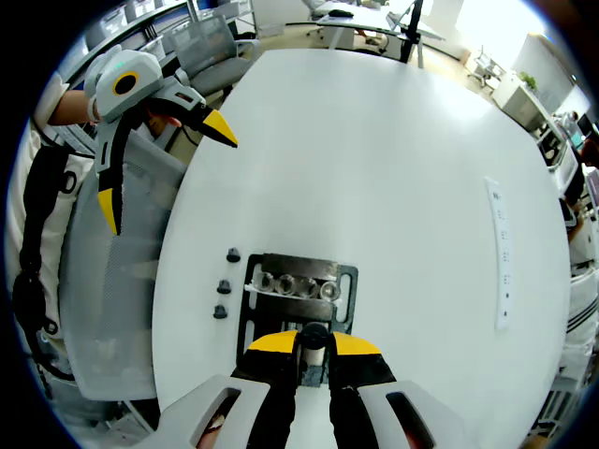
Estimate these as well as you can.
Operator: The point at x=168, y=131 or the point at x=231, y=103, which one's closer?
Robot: the point at x=231, y=103
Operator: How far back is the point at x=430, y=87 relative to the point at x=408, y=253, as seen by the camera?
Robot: 11.5 centimeters
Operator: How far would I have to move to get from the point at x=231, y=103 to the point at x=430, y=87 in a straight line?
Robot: 51.7 centimeters
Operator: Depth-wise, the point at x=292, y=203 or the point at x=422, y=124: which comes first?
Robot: the point at x=292, y=203
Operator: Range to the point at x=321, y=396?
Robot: 19.2 centimeters
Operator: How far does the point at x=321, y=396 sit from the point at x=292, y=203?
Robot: 25.7 centimeters
